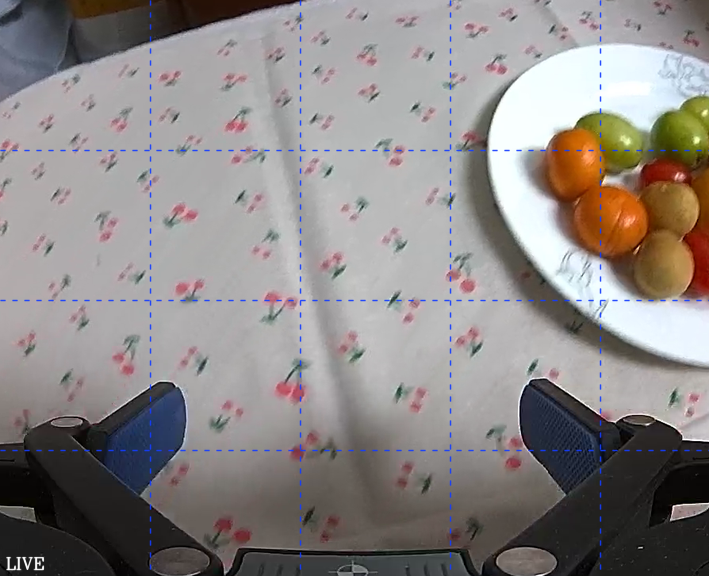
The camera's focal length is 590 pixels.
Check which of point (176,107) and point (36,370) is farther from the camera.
point (176,107)

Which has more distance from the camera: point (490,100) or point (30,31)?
point (30,31)

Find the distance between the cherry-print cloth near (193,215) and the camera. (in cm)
28.3cm

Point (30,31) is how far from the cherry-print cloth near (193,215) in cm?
41.2cm

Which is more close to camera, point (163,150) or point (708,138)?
point (708,138)

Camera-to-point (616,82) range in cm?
30.0cm

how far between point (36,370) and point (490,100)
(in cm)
27.1cm

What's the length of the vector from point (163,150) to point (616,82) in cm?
25.8cm

